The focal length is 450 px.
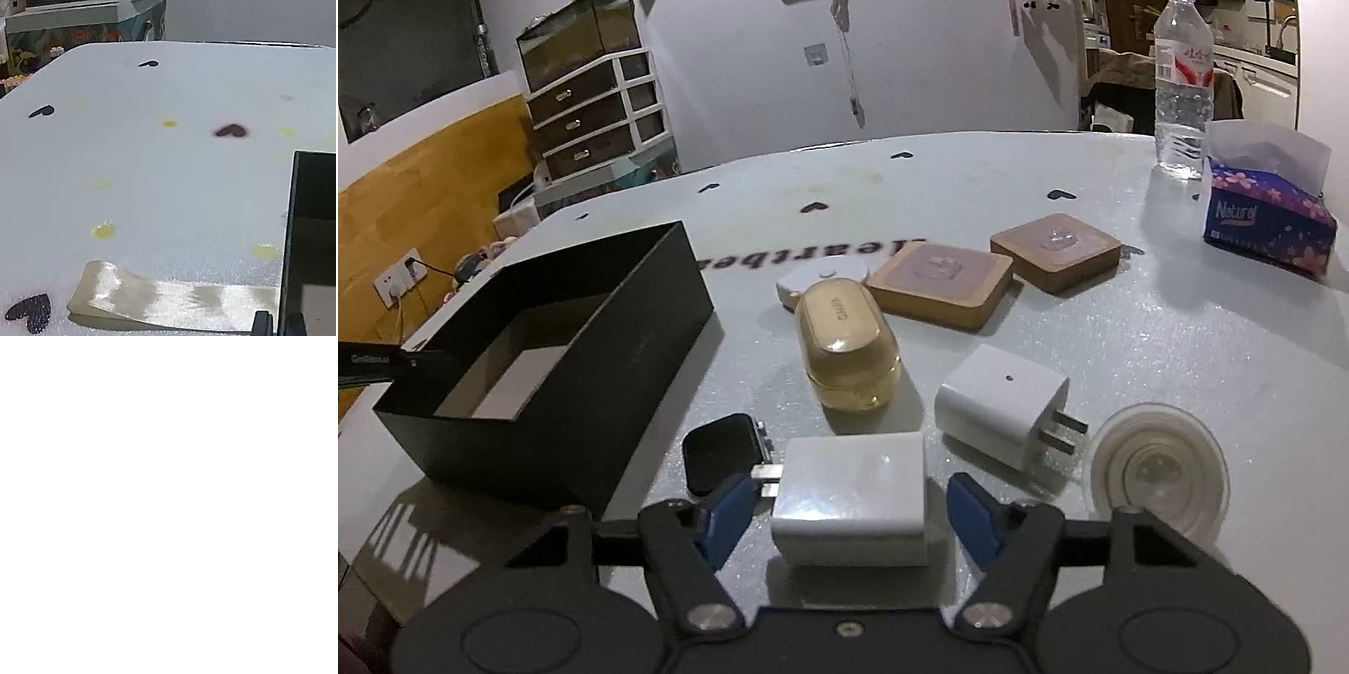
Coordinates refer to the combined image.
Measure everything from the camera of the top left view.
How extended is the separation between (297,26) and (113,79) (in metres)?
0.774

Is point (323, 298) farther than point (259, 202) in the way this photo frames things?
No

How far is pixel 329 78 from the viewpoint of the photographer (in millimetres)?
501

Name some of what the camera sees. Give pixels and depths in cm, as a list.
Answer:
- cream ribbon [167,300]: 23.9 cm

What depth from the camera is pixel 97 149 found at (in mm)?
403

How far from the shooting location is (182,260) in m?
0.267

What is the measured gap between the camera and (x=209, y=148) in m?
0.381

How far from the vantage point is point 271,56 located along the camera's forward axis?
0.579 meters

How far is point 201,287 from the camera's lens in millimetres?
246

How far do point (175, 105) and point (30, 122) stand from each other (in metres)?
0.160

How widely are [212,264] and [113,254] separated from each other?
65 millimetres

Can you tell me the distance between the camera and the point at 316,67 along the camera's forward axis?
53.8cm

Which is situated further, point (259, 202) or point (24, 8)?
point (24, 8)

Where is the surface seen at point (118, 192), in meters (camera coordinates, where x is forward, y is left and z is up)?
(0.339, 0.038, -0.018)

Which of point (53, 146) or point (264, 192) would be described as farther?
point (53, 146)

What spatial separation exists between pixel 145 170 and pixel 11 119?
0.214 m

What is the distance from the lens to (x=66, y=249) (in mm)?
288

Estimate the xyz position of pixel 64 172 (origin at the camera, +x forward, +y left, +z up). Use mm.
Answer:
(375, 89, -2)
